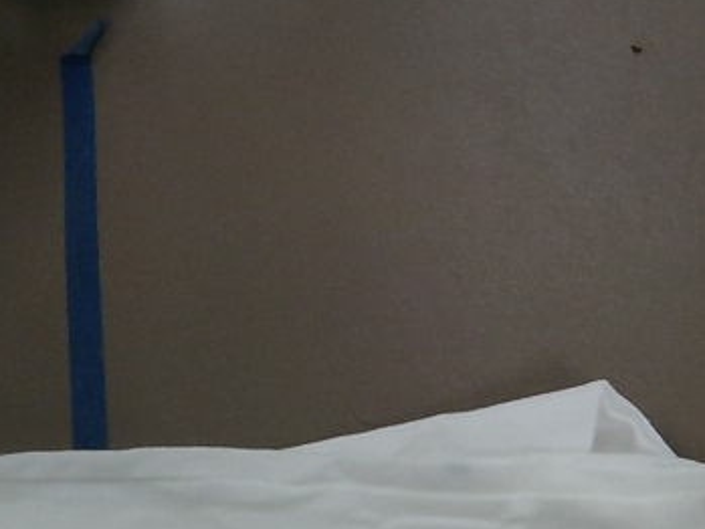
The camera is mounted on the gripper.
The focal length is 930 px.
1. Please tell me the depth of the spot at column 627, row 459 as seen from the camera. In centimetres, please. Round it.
Roughly 26 centimetres from the viewpoint.
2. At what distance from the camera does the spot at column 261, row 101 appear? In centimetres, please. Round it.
31 centimetres from the camera.
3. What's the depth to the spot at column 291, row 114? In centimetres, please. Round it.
The depth is 31 centimetres.
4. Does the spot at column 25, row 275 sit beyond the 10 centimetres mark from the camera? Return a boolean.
true
